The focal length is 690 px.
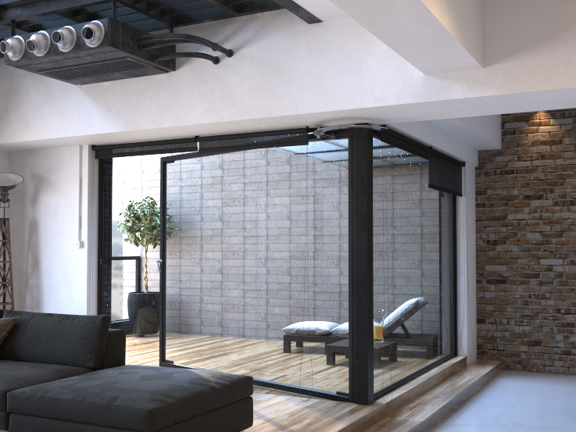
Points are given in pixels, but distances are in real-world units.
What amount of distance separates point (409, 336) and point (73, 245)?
3076mm

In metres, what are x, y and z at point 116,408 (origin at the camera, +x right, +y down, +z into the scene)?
(-0.86, 0.97, 3.50)

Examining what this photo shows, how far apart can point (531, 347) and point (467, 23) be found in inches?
182

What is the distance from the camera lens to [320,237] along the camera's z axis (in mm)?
5375

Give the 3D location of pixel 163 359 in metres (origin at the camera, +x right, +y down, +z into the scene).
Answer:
(-1.21, 1.40, 6.76)

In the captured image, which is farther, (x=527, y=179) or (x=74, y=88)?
(x=527, y=179)

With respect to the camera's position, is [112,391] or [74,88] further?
[74,88]

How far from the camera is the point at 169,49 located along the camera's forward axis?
520 centimetres

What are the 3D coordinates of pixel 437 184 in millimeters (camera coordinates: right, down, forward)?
(1401, -293, 6473)

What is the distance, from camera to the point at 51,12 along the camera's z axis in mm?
4971

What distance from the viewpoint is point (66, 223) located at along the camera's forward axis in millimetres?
6258

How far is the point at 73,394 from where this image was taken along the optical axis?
12.1 feet

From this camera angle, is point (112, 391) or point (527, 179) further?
point (527, 179)

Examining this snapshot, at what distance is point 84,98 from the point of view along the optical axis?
5678 mm

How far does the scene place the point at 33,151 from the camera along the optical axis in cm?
648

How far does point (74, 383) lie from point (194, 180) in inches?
114

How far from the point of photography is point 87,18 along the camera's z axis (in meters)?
5.20

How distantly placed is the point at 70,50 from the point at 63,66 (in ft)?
1.25

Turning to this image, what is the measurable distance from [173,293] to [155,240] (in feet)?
8.83

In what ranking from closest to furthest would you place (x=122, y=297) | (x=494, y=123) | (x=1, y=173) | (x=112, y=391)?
1. (x=112, y=391)
2. (x=1, y=173)
3. (x=494, y=123)
4. (x=122, y=297)

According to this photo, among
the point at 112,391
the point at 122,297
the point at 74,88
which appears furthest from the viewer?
the point at 122,297

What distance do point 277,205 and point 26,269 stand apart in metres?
2.50

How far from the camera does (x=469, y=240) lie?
7.43 metres
